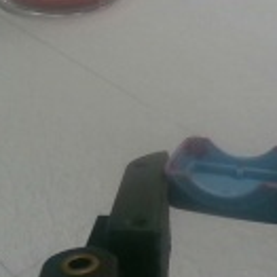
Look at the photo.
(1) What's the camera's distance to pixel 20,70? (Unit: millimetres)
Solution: ~229 mm.
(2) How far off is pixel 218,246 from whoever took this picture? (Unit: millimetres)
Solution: ~156 mm.
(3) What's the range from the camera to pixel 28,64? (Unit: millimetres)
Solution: ~233 mm.
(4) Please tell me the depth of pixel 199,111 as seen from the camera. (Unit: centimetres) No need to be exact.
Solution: ~21 cm.
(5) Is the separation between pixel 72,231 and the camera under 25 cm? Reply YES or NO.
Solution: YES.
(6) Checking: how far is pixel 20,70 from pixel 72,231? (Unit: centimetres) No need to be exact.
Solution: ~10 cm.
